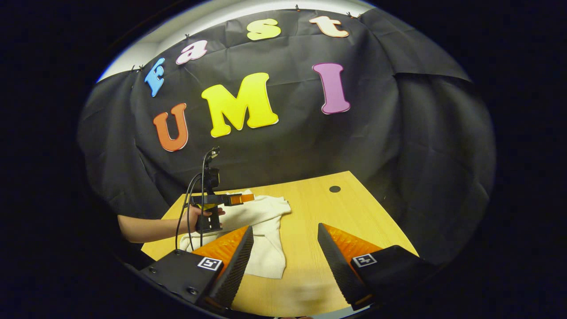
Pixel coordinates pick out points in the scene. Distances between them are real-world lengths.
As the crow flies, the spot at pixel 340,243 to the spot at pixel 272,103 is 66.4 cm.
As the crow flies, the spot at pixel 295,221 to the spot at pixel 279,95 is 62.5 cm.
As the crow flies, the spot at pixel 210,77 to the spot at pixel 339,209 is 95.8 cm.
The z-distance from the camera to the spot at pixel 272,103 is 61.7 cm.
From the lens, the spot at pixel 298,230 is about 44.4 cm away.
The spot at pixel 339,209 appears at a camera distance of 49.8 cm.
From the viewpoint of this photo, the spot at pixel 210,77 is 55.6 cm away.
